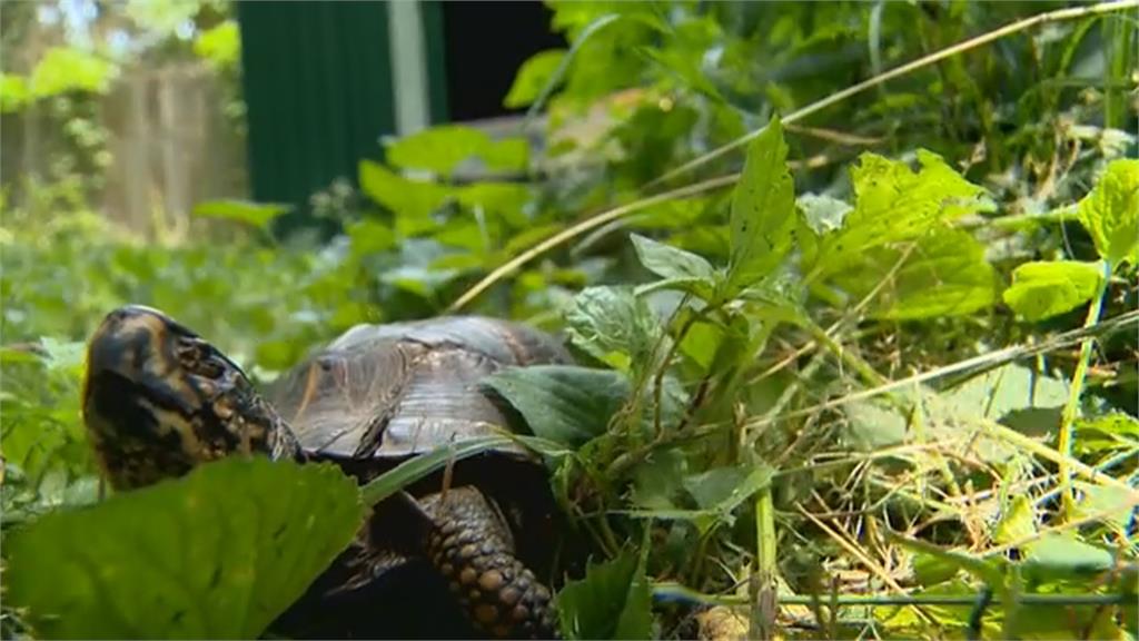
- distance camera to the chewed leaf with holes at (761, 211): 43.5 cm.
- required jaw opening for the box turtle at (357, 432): 8.7 cm.
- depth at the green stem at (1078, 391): 47.8 cm.
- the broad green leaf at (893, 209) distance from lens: 46.1 cm.
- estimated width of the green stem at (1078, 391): 0.3 cm.
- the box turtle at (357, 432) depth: 50.3 cm.
